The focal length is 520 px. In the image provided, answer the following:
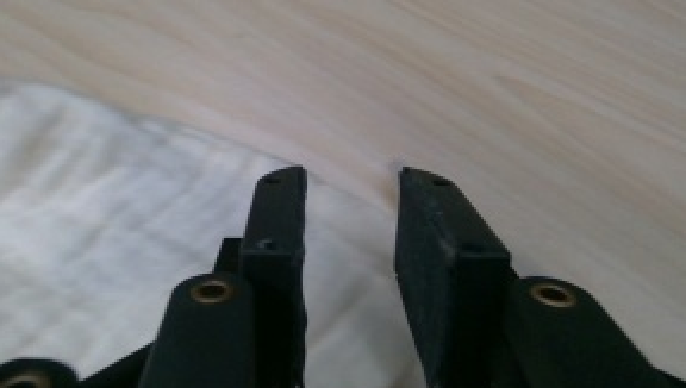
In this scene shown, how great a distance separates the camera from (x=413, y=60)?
0.173 metres

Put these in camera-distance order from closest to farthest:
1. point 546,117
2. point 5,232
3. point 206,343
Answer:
point 206,343, point 5,232, point 546,117

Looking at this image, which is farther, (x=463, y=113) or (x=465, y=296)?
(x=463, y=113)

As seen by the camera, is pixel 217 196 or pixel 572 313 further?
pixel 217 196

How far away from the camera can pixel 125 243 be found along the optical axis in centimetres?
14.1

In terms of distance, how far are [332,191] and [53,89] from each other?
10.3 cm

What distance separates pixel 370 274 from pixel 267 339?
0.066 metres

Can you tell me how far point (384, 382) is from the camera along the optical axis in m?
0.126

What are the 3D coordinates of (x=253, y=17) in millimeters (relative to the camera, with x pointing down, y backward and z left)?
(-64, -182, 32)

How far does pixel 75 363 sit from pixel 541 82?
158mm

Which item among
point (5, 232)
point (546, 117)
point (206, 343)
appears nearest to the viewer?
point (206, 343)

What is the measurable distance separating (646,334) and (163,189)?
13.1 cm

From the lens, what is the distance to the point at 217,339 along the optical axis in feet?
0.198

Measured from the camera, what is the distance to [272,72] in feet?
0.559

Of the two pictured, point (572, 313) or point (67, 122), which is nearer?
point (572, 313)

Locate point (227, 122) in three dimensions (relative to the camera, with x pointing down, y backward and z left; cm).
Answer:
(-2.3, -16.1, 3.7)

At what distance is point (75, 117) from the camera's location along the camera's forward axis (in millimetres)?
161

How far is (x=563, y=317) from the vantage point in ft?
0.220

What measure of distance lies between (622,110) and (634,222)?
38 millimetres

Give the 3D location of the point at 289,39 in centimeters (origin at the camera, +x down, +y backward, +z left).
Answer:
(-5.4, -17.7, 1.9)

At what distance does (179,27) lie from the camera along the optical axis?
0.591ft

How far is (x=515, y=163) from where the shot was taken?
0.508 feet

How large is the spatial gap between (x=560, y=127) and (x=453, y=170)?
1.45 inches
